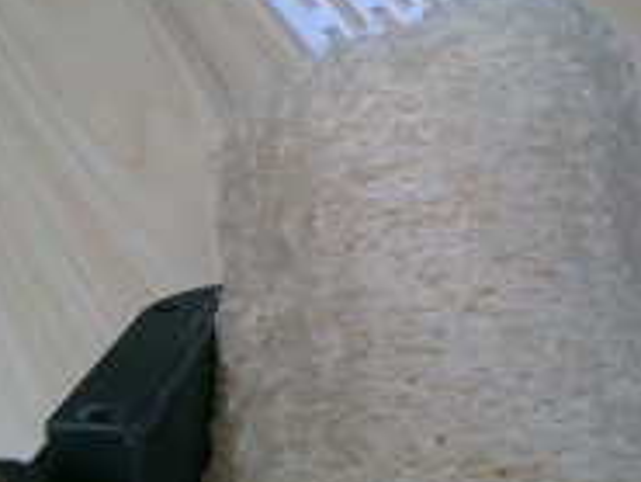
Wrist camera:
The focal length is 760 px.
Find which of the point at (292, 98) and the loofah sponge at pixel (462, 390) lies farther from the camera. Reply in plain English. Of the point at (292, 98) and the loofah sponge at pixel (462, 390), the more remote from the camera is the point at (292, 98).
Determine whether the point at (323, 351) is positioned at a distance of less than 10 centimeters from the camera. Yes
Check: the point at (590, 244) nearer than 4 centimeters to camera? No
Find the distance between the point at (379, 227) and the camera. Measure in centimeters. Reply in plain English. The distance from the camera to the point at (379, 227) is 8.1 centimeters.
